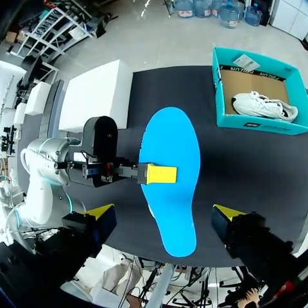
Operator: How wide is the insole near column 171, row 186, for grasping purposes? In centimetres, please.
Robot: 8.0
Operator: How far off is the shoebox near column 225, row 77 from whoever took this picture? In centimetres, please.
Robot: 47.5
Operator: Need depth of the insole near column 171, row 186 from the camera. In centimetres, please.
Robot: 18.5
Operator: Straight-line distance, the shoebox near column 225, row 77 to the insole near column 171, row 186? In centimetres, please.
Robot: 55.6
